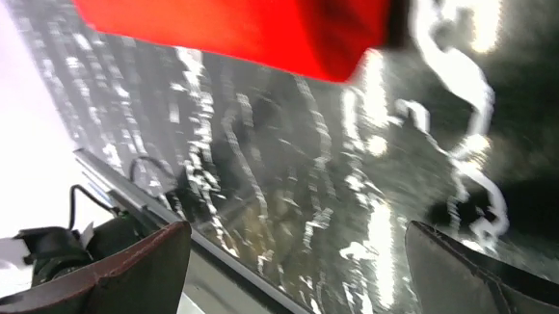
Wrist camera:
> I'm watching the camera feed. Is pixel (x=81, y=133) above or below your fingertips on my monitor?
above
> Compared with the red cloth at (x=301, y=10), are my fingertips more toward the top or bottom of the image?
bottom
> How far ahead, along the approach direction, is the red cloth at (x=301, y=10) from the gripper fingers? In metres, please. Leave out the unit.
0.029
